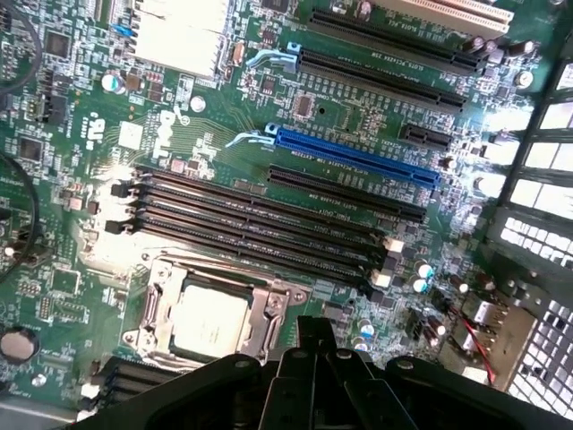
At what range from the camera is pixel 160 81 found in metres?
0.186

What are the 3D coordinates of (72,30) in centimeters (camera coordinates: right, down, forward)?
(-11.1, -9.8, 18.1)

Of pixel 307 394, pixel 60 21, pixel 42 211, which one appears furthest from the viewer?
pixel 42 211

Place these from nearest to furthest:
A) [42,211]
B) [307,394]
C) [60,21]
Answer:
1. [307,394]
2. [60,21]
3. [42,211]

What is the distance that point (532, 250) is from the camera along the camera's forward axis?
0.167 meters

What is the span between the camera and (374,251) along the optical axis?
0.652 feet

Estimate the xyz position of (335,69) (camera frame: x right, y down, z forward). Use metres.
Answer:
(0.025, -0.075, 0.175)

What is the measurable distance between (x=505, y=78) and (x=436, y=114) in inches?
1.58

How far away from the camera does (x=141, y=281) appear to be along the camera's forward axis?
212mm

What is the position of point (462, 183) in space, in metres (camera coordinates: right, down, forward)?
(0.100, -0.020, 0.198)

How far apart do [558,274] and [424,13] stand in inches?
5.35

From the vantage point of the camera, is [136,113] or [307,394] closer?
[307,394]

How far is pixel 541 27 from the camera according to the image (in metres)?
0.180

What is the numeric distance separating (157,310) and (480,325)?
7.57 inches

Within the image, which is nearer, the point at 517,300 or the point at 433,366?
the point at 433,366

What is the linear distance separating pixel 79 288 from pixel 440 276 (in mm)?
218

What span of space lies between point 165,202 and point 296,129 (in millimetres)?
84

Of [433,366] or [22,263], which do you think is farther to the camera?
[22,263]

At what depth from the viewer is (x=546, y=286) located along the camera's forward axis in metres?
0.177

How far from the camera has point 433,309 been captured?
214 mm

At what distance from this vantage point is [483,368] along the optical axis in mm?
194

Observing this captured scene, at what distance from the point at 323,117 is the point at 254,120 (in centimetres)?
3.7

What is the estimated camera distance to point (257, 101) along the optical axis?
0.618 feet
